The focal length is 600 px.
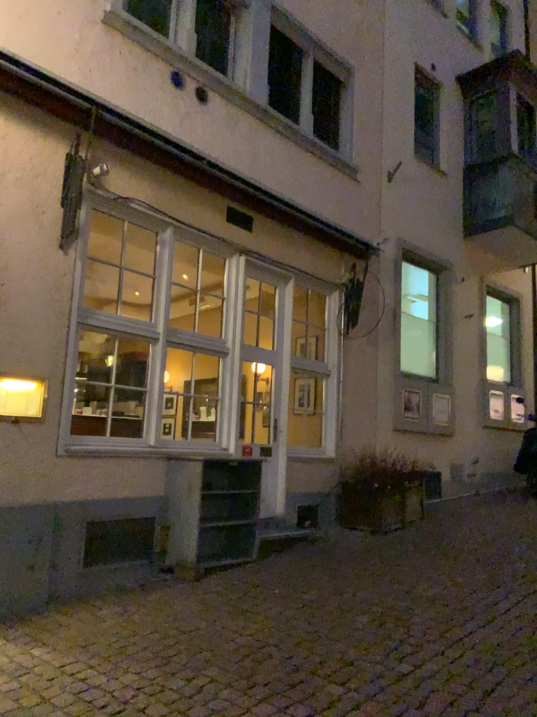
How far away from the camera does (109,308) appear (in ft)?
16.1

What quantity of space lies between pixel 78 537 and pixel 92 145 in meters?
2.96

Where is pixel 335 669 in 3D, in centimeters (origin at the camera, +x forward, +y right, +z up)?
(307, 35, -164)

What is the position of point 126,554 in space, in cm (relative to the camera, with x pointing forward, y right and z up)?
(464, -110, -158)

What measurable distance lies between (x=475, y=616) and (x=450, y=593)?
1.41ft

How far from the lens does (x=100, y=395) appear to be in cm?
469

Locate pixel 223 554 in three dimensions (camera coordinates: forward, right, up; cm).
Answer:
(477, -35, -163)

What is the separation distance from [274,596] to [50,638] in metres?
1.48

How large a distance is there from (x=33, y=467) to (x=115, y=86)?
118 inches

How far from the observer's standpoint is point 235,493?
4.89 meters

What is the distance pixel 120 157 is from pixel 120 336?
56.9 inches

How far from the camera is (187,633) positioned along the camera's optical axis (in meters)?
3.52

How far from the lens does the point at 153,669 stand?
3.06 metres

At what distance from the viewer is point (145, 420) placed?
489 centimetres

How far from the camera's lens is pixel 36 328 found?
4.23 metres

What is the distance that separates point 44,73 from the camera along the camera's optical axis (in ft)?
14.3

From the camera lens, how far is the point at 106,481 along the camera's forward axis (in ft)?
15.1

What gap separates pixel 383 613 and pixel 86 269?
3322 mm
